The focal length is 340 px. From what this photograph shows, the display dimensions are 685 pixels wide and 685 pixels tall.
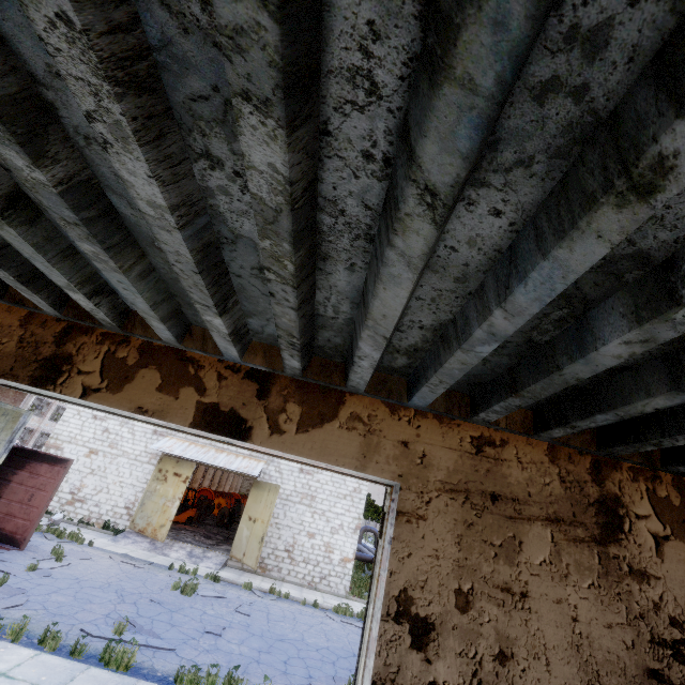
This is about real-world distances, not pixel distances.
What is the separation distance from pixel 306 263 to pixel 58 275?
69.0 inches

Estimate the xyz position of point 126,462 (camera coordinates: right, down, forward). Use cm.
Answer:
(-1232, 688, 1956)

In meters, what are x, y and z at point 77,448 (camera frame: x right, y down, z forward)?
(-15.20, 6.11, 19.66)

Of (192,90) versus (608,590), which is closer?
(192,90)

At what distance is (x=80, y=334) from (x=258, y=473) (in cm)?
1740

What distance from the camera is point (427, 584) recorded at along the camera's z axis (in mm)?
2363

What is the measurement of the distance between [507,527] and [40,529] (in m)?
20.0

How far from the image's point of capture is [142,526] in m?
17.9

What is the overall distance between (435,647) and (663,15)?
120 inches

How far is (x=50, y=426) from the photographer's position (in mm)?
44062

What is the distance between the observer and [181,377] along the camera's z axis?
284 centimetres

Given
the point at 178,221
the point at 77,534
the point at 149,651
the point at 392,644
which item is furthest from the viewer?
the point at 77,534

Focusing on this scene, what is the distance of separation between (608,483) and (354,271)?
2768 mm

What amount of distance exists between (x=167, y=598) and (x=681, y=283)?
14584mm

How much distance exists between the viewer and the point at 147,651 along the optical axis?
7695 mm

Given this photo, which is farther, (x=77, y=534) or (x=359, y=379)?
(x=77, y=534)

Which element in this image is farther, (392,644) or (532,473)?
(532,473)

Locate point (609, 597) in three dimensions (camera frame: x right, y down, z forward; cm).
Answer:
(189, 181, 242)

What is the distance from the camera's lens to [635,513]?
106 inches

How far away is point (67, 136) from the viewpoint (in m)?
1.39

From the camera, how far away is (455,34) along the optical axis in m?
0.71

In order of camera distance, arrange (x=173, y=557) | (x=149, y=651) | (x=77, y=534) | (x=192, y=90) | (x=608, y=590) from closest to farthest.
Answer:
1. (x=192, y=90)
2. (x=608, y=590)
3. (x=149, y=651)
4. (x=77, y=534)
5. (x=173, y=557)

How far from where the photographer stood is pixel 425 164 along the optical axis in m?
0.97
